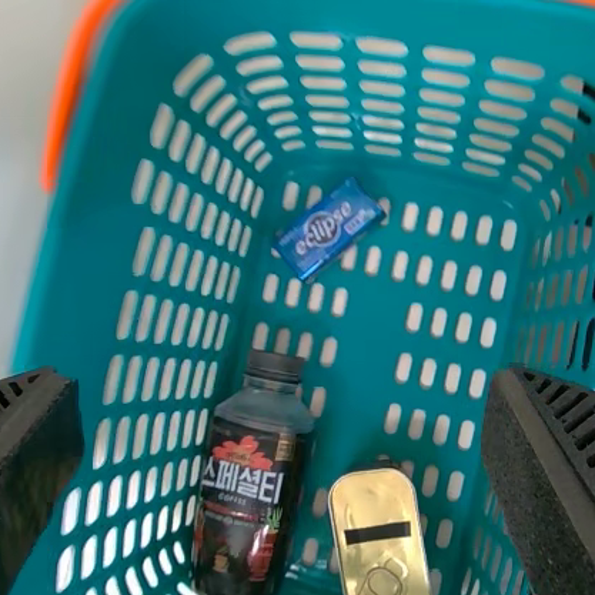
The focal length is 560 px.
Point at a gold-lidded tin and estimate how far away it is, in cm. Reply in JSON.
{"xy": [380, 548], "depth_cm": 35.6}
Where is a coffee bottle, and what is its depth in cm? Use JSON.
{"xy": [250, 485], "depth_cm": 34.8}
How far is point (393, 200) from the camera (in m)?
0.409
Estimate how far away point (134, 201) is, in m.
0.267
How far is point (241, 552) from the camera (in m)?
0.347
